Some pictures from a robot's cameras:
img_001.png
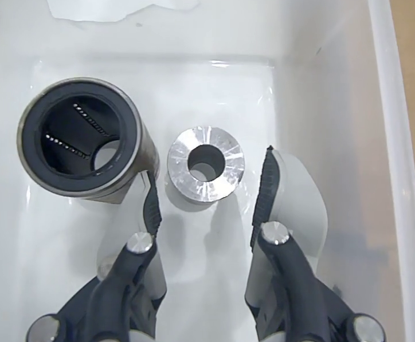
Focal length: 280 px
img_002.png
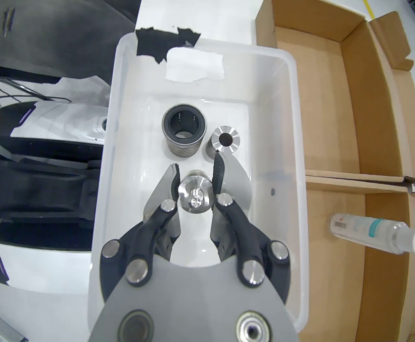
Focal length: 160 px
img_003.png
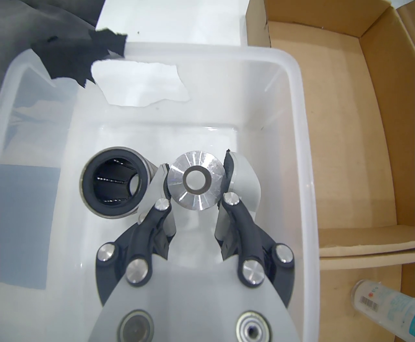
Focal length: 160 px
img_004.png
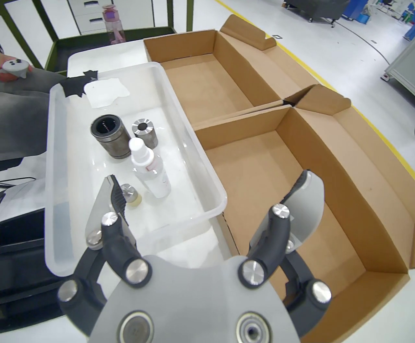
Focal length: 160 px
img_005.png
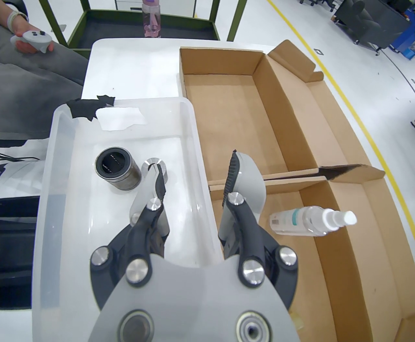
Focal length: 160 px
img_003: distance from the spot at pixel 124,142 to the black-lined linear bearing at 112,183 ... 6.8 centimetres
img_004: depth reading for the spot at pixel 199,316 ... 4.6 centimetres
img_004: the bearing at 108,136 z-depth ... 24.7 centimetres
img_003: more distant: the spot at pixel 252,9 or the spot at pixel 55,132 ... the spot at pixel 252,9
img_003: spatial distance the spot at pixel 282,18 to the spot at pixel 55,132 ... 34.3 centimetres
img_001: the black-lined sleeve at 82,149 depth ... 16.2 centimetres
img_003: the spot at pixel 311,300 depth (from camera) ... 7.6 centimetres
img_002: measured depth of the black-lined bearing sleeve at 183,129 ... 23.4 centimetres
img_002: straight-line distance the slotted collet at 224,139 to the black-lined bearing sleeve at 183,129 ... 6.8 centimetres
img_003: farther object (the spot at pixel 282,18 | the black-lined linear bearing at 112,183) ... the spot at pixel 282,18
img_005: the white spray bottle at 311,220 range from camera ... 19.4 centimetres
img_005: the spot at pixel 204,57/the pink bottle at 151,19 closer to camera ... the spot at pixel 204,57
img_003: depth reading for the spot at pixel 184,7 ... 23.1 centimetres
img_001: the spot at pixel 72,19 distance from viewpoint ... 15.9 centimetres
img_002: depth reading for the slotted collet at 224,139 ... 20.6 centimetres
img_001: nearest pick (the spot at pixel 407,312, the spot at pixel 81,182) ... the spot at pixel 407,312
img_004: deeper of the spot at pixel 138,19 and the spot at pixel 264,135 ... the spot at pixel 138,19
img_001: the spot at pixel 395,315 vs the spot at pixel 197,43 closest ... the spot at pixel 395,315
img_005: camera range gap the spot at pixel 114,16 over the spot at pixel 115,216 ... 46.0 centimetres
